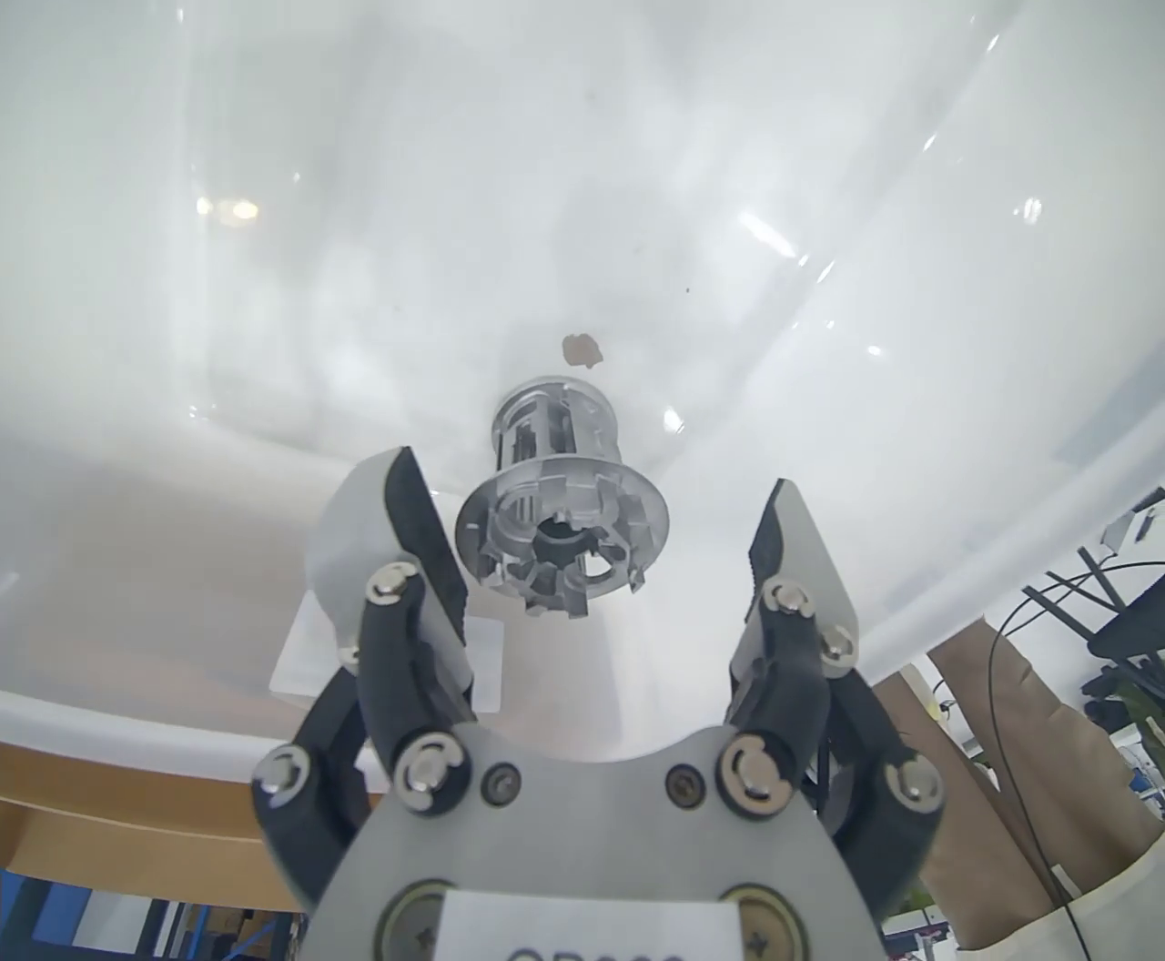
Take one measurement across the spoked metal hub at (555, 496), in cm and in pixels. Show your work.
True span: about 5.2 cm
Edge pixels: (494, 474), (666, 536)
Apparent span = sqrt((666 - 494)^2 + (536 - 474)^2) = 183 px
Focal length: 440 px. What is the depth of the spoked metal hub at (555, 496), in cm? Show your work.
Distance = focal length * true span / apparent span = 440 * 5.2 / 183 = 12.5 cm
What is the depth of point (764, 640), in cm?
8.2
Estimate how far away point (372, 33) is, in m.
0.088
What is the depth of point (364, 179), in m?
0.109
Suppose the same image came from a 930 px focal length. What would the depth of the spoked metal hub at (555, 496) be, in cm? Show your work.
Distance = focal length * true span / apparent span = 930 * 5.2 / 183 = 26.4 cm
